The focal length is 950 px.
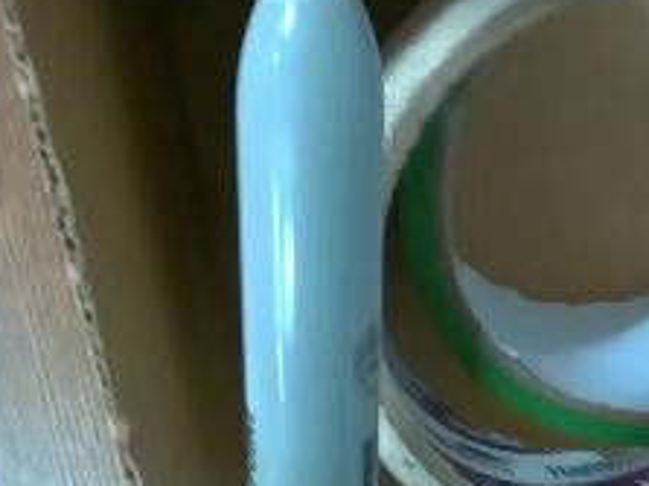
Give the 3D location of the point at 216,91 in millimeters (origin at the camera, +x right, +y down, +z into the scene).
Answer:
(-21, -30, 186)

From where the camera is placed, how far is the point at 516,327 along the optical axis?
19.4 centimetres

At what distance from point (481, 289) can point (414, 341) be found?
0.026 metres

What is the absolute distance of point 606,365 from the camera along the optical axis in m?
0.184

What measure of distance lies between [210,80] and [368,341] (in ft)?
0.385

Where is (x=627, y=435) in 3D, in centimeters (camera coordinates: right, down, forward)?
(5.5, 3.5, 16.9)

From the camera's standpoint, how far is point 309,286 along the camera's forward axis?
2.94 inches

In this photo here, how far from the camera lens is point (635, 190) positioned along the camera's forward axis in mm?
194

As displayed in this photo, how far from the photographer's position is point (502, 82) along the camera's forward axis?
0.187 metres

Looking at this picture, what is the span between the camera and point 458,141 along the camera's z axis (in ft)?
0.620

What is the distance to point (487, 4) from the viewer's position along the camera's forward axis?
0.393 feet

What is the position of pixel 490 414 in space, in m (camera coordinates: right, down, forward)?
(0.031, 0.032, 0.175)

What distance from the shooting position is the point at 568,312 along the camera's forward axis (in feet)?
0.653

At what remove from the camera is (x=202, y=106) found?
0.613 ft
